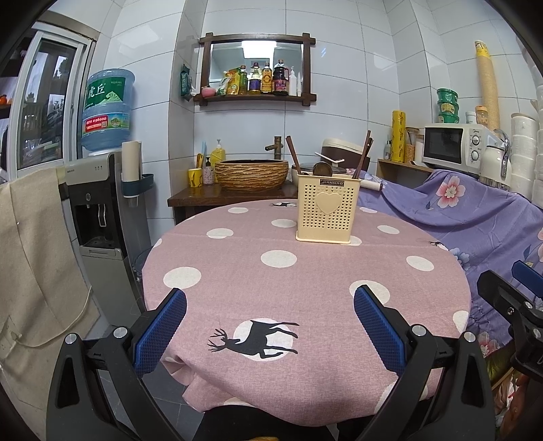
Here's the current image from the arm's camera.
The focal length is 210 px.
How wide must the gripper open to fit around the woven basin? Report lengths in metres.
It's about 0.144 m across.
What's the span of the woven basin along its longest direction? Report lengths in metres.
I'd say 0.343 m.
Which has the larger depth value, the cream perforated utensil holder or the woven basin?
It would be the woven basin.
